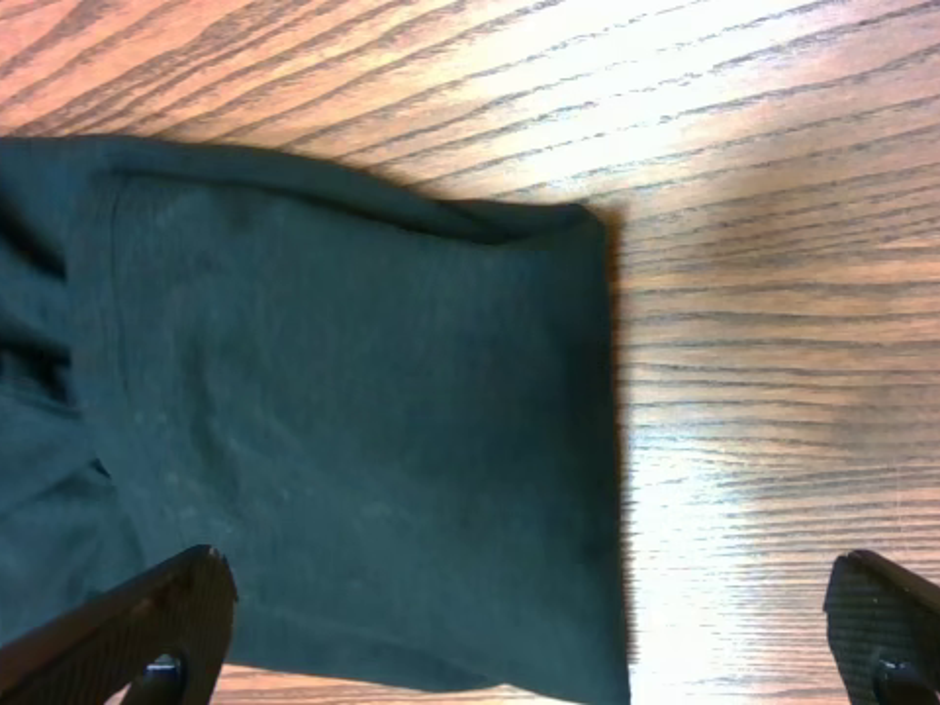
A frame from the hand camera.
**My fingers vs the black fabric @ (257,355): how far apart, left to right?**
left 9.5 cm

**Suppose you drive the end effector forward by 7 cm. Would you still come up short of the black fabric? (Y/N)**
Y

